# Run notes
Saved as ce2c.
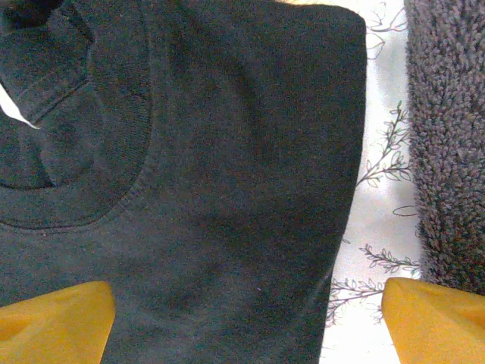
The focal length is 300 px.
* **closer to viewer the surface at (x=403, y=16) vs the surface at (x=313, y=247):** The surface at (x=403, y=16).
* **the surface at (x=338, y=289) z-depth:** 13.3 cm.
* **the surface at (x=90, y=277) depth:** 15.8 cm.
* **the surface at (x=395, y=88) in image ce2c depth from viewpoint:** 11.2 cm.
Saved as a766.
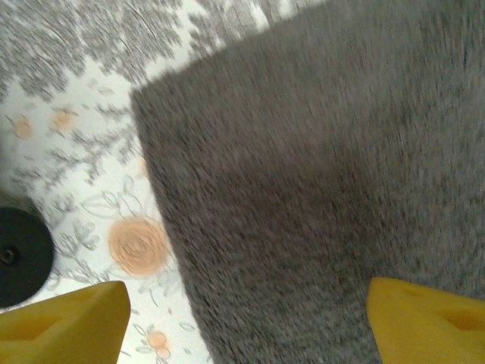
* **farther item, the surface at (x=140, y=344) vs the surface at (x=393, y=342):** The surface at (x=140, y=344).
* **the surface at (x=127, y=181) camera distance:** 18.1 cm.
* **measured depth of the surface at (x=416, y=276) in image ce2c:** 12.4 cm.
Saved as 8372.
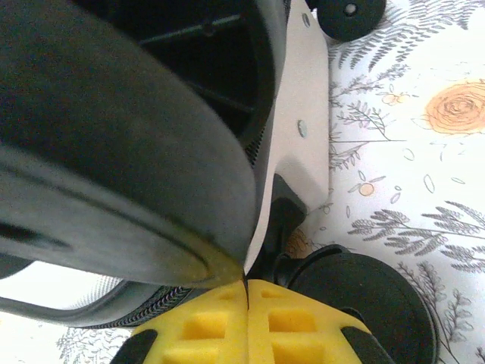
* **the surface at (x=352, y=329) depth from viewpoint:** 6.2 cm.
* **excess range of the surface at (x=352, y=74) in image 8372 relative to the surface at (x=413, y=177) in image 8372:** 7.7 cm.
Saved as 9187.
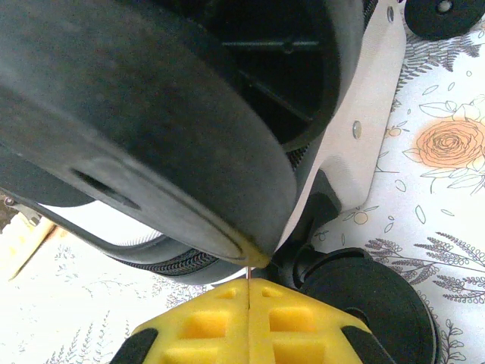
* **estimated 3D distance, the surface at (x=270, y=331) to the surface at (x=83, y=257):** 35.7 cm.
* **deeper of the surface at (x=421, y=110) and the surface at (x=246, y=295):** The surface at (x=421, y=110).
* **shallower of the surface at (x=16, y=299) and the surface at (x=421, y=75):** The surface at (x=421, y=75).
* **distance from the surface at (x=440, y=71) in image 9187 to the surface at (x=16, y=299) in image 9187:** 53.0 cm.
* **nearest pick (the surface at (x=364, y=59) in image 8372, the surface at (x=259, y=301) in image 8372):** The surface at (x=259, y=301) in image 8372.
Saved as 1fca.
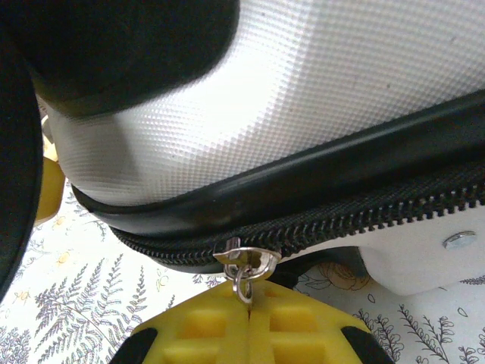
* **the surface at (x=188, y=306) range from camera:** 7.4 cm.
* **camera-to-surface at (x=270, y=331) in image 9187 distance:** 6.2 cm.
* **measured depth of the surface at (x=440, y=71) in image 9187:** 23.3 cm.
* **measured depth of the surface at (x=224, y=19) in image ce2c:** 12.1 cm.
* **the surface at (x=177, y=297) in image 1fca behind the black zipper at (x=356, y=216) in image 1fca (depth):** 13.3 cm.
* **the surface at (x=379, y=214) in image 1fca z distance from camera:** 6.2 cm.
